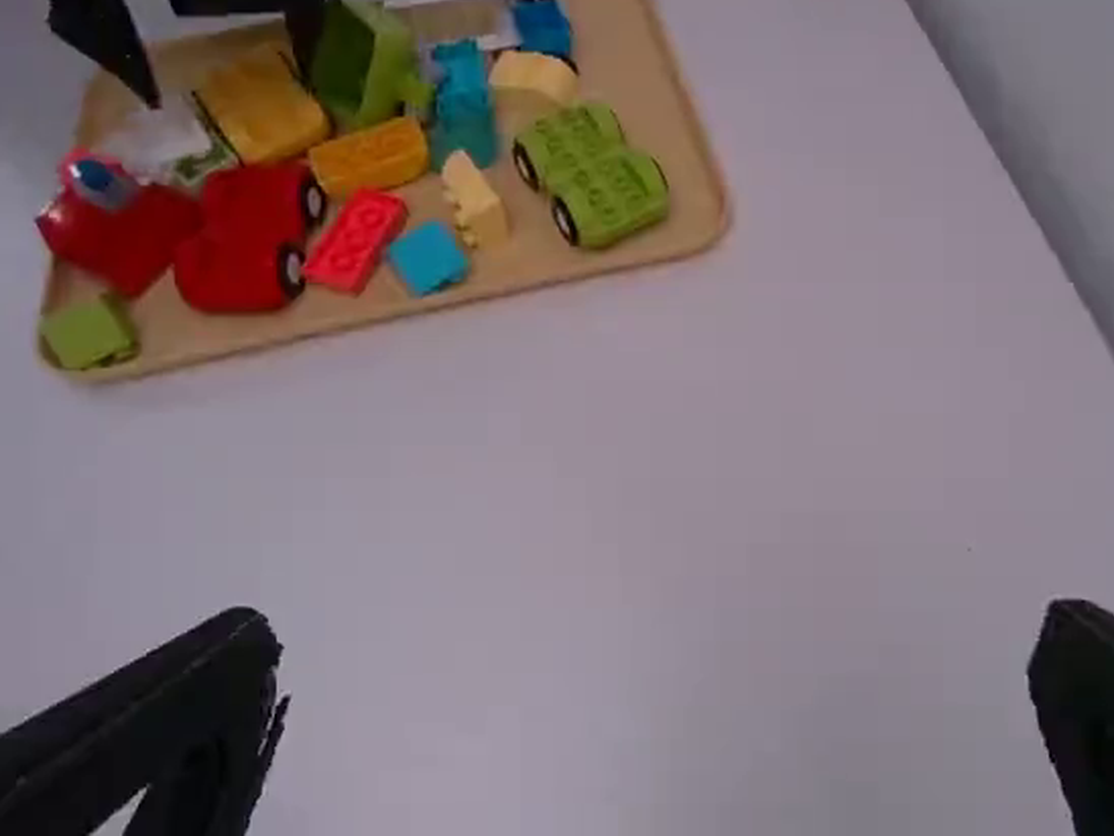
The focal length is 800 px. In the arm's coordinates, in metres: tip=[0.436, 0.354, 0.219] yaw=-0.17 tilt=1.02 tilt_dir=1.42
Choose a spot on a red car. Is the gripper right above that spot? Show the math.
Red car: at (240, 265)
Spot straight below the gripper: (678, 800)
Gap right in the image ≈ -0.226 m
Gap up in the image ≈ 0.244 m
Image right, in the arm's axes = (cos(yaw), sin(yaw)) = (cos(-0.17), sin(-0.17)) = (0.986, -0.169)
Image up, in the arm's axes = (-sin(yaw), cos(yaw)) = (0.169, 0.986)
Move = gap right × image right + gap up × image up = -0.226 × (0.986, -0.169) + 0.244 × (0.169, 0.986) = (-0.182, 0.279) m
New position = tip + move = (0.436, 0.354) + (-0.182, 0.279) = (0.254, 0.633) m
Distance to move = √((-0.182)² + 0.279²) = 0.333 m
Lined up (within 0.02 m)? 0.333 ≥ 0.02, so no
